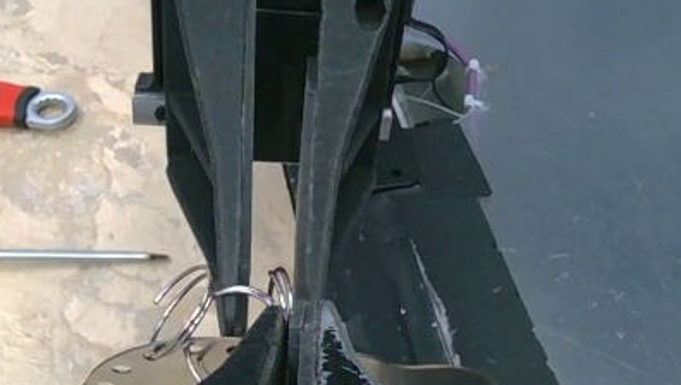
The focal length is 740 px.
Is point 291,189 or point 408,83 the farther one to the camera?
point 408,83

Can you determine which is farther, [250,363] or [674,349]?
[674,349]

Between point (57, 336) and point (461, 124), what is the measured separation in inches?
11.29

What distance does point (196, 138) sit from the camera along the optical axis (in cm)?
19.4

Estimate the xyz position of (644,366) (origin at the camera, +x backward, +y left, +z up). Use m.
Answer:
(-0.393, -0.162, -0.093)

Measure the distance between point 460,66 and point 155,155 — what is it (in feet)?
0.740

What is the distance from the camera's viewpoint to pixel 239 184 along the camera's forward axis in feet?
0.542

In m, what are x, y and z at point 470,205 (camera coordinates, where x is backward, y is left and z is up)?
(-0.458, -0.080, -0.008)

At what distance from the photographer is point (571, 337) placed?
0.402 m

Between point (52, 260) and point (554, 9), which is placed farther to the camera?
point (554, 9)

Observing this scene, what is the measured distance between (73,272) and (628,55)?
0.434 m

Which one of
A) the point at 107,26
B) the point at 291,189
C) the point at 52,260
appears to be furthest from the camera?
the point at 107,26

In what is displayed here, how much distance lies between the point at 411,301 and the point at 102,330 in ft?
0.547

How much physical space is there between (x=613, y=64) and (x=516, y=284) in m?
0.233

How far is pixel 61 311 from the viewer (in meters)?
0.392

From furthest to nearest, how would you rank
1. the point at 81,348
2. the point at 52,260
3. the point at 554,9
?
1. the point at 554,9
2. the point at 52,260
3. the point at 81,348

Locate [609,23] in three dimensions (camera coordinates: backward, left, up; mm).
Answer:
(-602, -220, 138)

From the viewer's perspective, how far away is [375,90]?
0.202m

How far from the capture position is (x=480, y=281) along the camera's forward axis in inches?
16.60

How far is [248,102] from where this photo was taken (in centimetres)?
17.1

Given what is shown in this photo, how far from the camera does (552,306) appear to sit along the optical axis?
1.357ft

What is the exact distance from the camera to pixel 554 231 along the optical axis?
1.479 ft

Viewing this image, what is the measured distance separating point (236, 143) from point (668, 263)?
0.355m
